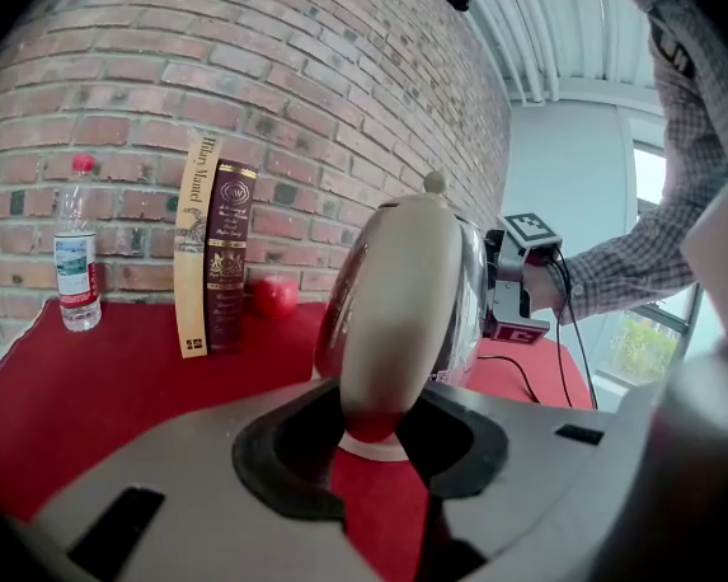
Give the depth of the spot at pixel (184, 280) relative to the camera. 155 mm.
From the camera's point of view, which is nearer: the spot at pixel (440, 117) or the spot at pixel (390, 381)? The spot at pixel (390, 381).
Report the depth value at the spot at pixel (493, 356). 346 mm.
